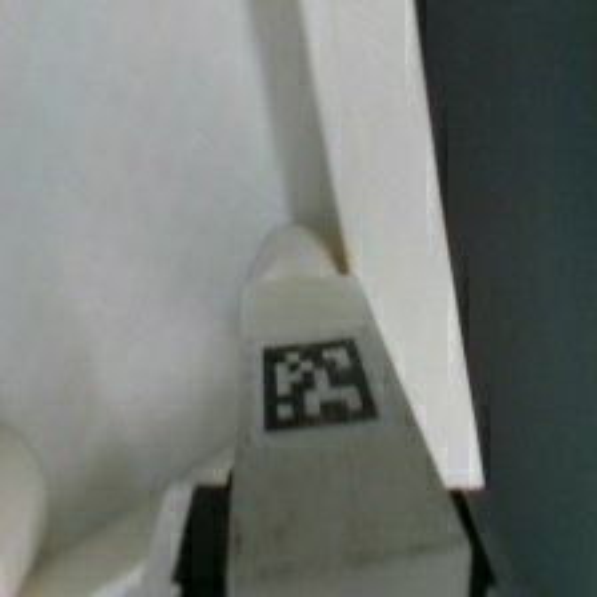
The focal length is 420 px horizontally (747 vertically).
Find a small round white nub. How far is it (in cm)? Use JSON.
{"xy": [291, 251], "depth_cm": 13.7}
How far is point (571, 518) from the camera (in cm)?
17.0
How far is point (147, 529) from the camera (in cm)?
14.2
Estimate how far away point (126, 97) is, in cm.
13.5
